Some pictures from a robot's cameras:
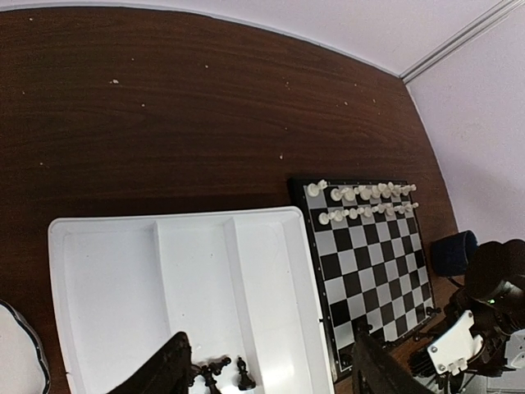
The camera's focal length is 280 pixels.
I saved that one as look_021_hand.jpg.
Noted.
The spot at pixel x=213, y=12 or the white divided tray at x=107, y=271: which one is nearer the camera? the white divided tray at x=107, y=271
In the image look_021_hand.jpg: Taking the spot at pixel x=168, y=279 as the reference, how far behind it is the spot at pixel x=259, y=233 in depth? approximately 6.6cm
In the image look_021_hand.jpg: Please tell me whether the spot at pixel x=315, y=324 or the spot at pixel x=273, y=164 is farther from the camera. the spot at pixel x=273, y=164
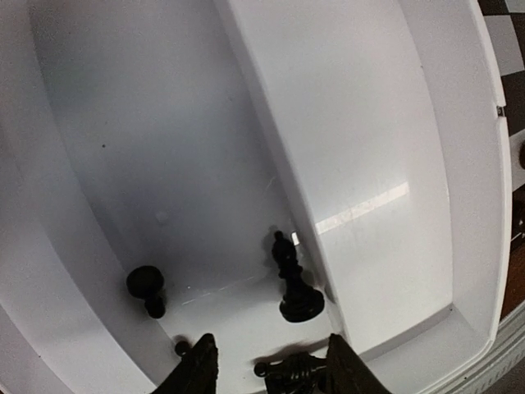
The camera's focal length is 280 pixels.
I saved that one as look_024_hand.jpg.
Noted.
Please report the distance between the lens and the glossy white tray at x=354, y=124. approximately 10.4cm
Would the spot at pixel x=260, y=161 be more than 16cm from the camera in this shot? no
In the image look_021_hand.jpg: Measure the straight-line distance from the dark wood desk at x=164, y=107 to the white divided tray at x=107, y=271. approximately 21.0cm
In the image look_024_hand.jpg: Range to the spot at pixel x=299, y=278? approximately 11.2cm
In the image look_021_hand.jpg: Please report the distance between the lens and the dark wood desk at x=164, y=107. approximately 32.1cm
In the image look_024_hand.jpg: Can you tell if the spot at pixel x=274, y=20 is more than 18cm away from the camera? no
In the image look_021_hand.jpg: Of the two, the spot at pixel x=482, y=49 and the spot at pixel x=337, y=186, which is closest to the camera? the spot at pixel x=337, y=186
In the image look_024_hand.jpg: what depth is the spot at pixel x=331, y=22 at approximately 9.1cm
